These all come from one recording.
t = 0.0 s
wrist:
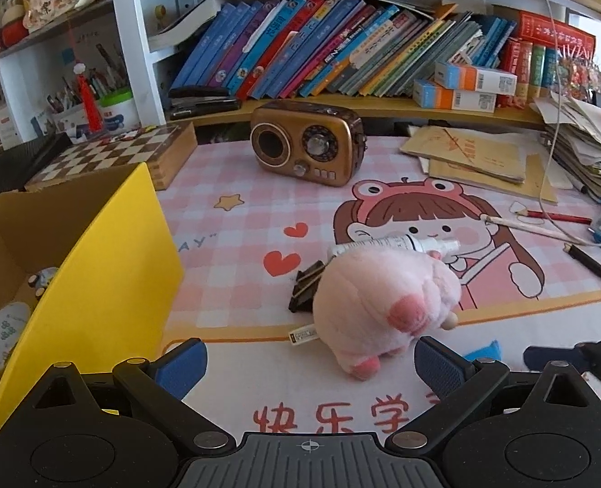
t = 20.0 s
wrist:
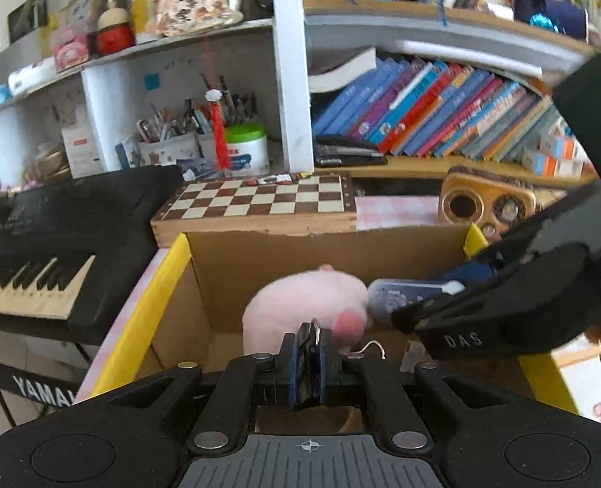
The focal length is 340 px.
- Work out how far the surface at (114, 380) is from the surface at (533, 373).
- It comes to 22 cm.
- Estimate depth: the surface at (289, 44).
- 44 cm from the camera.
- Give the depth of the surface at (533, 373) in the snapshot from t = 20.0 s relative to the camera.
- 14 cm, roughly.
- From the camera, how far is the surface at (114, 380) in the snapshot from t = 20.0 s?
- 15 cm, roughly.
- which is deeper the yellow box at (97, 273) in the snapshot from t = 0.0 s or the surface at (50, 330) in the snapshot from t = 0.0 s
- The yellow box at (97, 273) in the snapshot from t = 0.0 s is further away.
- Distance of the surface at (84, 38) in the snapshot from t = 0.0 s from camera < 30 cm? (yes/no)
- no
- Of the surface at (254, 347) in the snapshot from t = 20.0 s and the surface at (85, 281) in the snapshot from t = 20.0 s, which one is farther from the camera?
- The more distant is the surface at (85, 281) in the snapshot from t = 20.0 s.
